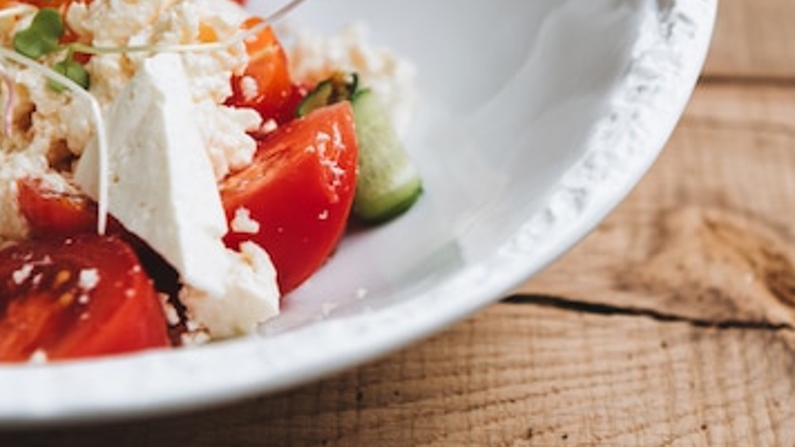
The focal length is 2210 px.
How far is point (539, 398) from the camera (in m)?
0.439
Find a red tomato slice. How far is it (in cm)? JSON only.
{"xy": [36, 305], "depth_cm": 38.8}
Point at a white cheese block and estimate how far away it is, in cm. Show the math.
Pixel: (177, 200)
Endpoints: (126, 88), (242, 331)
Size in pixels = √((242 - 126)² + (331 - 88)²) = 269 px
Physical size ≈ 4.9 cm
Distance from the camera = focal length · physical size / size in pixels = 2210 · 4.9 / 269 = 40.3 cm
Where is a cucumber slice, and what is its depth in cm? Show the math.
Pixel: (380, 164)
Endpoints: (369, 90), (391, 217)
Size in pixels = √((391 - 369)² + (217 - 90)²) = 129 px
Physical size ≈ 2.6 cm
Distance from the camera = focal length · physical size / size in pixels = 2210 · 2.6 / 129 = 44.5 cm
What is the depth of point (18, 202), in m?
0.407
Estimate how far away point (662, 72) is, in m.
0.419
